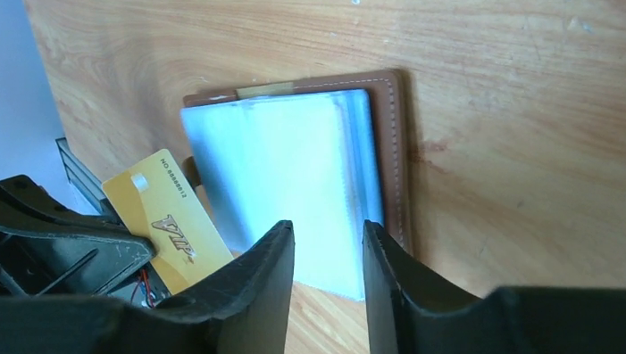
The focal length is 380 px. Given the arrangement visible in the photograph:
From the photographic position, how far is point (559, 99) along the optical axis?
10.0 centimetres

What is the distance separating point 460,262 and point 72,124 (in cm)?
55.9

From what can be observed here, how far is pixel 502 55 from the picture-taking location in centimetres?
10.7

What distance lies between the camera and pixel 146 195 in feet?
0.738

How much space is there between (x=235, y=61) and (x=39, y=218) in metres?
0.169

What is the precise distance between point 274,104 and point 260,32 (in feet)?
0.127

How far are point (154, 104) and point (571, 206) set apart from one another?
0.934 ft

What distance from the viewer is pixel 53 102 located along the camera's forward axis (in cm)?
60.7

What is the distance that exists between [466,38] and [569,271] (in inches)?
3.02

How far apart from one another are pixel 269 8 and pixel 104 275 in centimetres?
18.8

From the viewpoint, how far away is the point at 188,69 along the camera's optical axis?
0.245m

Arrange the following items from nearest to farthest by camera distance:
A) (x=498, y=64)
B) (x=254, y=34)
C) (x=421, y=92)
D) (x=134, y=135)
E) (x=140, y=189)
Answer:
1. (x=498, y=64)
2. (x=421, y=92)
3. (x=254, y=34)
4. (x=140, y=189)
5. (x=134, y=135)

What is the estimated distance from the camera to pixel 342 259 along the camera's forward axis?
171 mm

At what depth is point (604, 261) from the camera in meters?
0.104

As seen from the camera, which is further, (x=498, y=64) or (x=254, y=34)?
(x=254, y=34)

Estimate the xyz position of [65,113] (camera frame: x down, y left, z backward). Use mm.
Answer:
(-88, 342, -542)

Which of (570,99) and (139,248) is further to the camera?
(139,248)

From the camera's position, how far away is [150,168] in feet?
0.721

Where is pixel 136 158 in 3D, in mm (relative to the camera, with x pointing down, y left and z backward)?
(-18, 172, -380)

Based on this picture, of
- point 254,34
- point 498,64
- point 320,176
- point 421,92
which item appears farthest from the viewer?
point 254,34

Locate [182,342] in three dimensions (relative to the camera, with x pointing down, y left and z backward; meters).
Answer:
(0.021, 0.016, -0.048)

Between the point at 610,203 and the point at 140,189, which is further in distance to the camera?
the point at 140,189

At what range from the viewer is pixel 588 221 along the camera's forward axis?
0.340 feet
